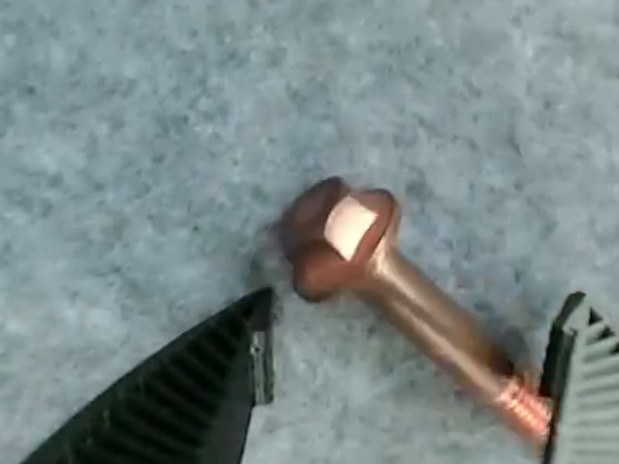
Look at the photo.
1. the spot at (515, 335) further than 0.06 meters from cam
yes
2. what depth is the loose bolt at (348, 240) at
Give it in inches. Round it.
approximately 4 inches
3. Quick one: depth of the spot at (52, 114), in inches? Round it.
approximately 4 inches
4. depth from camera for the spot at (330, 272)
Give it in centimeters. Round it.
approximately 11 centimeters
